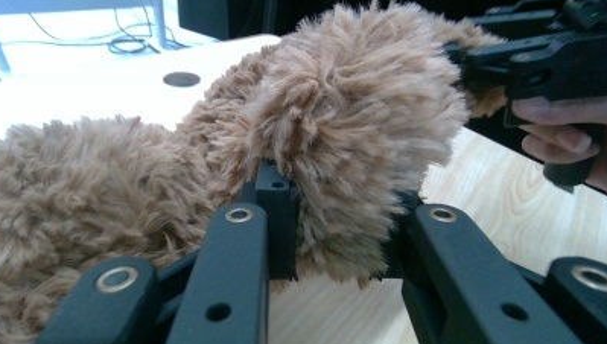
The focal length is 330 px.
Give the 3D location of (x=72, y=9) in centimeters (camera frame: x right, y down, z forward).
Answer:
(-112.3, -78.7, 157.9)

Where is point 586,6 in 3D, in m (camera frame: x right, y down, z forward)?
(0.144, -0.084, 0.167)

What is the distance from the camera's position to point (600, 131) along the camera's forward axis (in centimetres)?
19.4

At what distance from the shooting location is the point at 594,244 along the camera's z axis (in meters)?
0.315

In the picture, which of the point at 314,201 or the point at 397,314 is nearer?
the point at 314,201

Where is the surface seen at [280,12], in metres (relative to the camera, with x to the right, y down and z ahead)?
(-0.105, -0.732, 1.512)

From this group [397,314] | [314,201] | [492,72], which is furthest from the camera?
[397,314]

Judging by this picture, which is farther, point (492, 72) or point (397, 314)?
point (397, 314)

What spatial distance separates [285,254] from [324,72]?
4.9cm

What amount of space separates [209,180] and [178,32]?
2197mm

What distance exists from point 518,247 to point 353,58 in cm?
29.0

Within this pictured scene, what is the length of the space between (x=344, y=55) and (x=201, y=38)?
205.5 cm

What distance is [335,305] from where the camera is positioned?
0.741 ft

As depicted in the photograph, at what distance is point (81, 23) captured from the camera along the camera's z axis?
6.091 ft

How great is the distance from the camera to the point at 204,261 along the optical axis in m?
0.060

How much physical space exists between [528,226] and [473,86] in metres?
0.214

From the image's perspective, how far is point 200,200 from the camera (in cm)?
10.3

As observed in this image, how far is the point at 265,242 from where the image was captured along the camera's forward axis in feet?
0.219

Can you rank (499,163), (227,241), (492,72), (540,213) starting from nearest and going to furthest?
(227,241) < (492,72) < (540,213) < (499,163)

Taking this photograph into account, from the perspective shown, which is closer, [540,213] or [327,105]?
[327,105]

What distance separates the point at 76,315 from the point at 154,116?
0.347 metres

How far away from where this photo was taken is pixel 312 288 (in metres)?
0.233

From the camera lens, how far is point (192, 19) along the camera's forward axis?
6.093 feet
